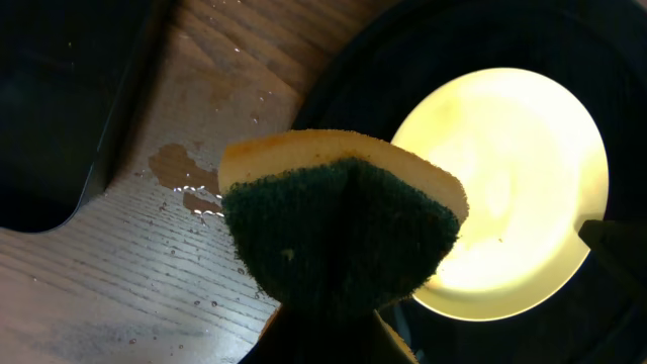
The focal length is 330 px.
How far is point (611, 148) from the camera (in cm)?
27.1
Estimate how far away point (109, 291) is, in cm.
22.7
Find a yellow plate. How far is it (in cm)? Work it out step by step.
Position in the image: (501, 127)
Endpoints: (487, 70), (522, 311)
Apparent size = sqrt((522 - 487)^2 + (311 - 70)^2) = 244 px
True size ≈ 19.3 cm
Distance = focal length * true size / apparent size = 330 * 19.3 / 244 = 26.1 cm
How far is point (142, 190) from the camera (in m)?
0.221
